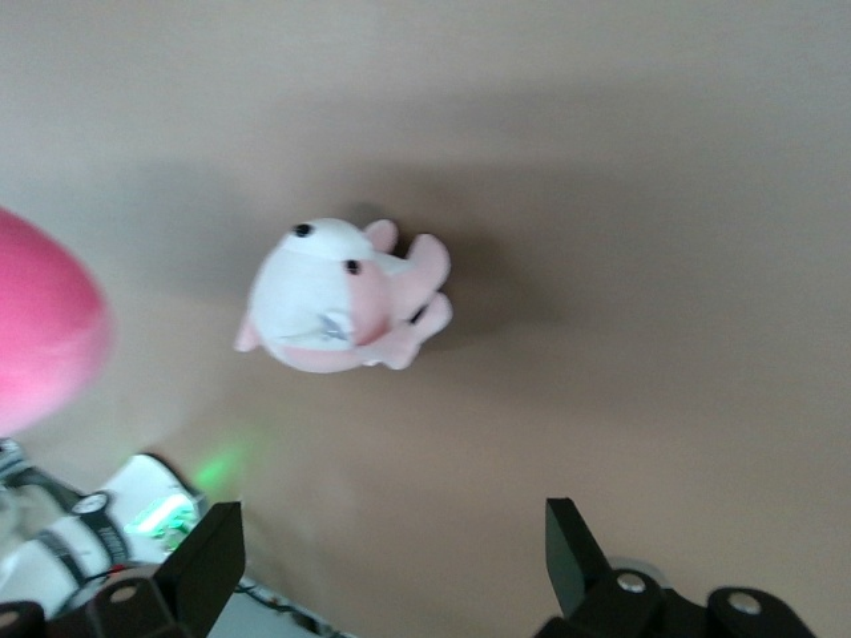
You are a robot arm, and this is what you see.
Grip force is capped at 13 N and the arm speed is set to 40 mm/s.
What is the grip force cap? 13 N
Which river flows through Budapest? The Danube
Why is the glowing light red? The glowing light is actually green, not red.
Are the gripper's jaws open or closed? Open
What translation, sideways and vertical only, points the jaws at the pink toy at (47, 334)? Left: 0.161 metres / up: 0.046 metres
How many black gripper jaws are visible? There are two black gripper jaws visible.
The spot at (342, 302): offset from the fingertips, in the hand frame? Left: 0.046 metres / up: 0.051 metres / forward: 0.192 metres
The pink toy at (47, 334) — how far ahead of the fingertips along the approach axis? 0.074 metres
